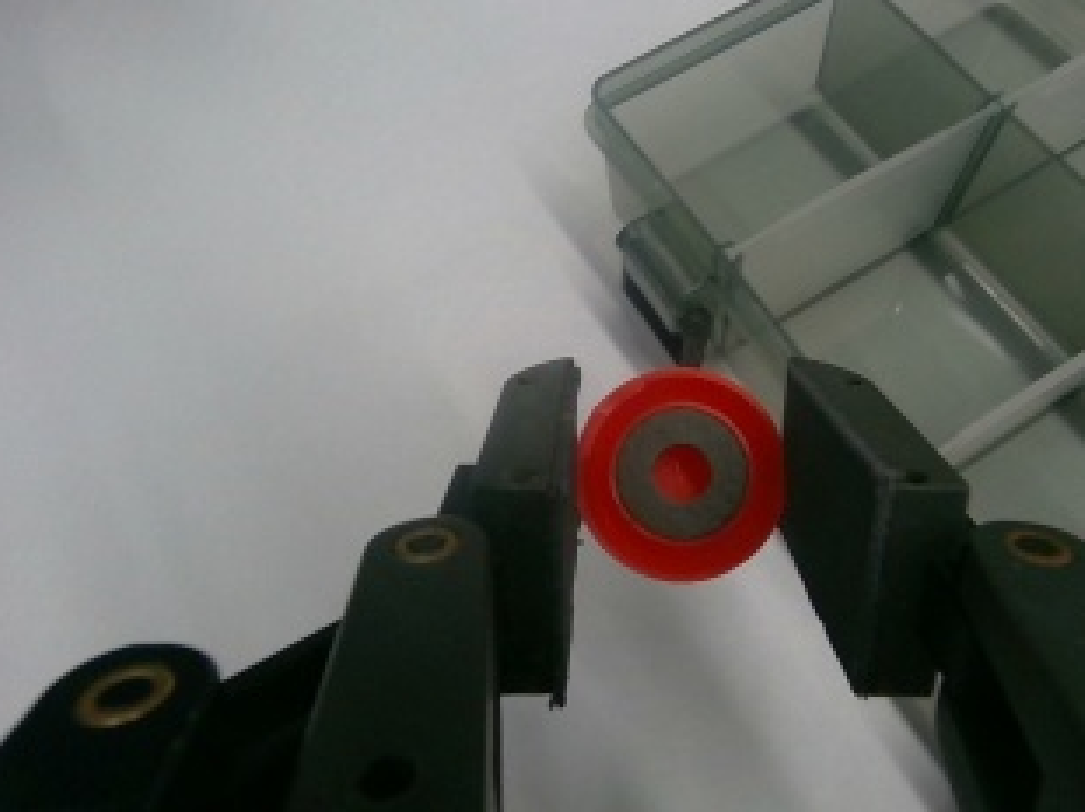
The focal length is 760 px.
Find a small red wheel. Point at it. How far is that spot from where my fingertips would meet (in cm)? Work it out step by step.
Where the fingertips would meet: at (671, 435), depth ≈ 11.2 cm
Small red wheel: at (680, 446), depth ≈ 9.0 cm
Ahead = object depth - fingertip depth = 9.0 - 11.2 = -2.2 cm
Right of the fingertips ≈ -0.1 cm
Down from the fingertips ≈ 0.0 cm
Distance = √(ahead² + right² + down²) = √((-2.2)² + (-0.1)² + 0.0²) = 2.2 cm
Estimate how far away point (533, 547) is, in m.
0.069
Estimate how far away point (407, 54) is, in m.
0.216
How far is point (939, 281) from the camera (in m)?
0.174
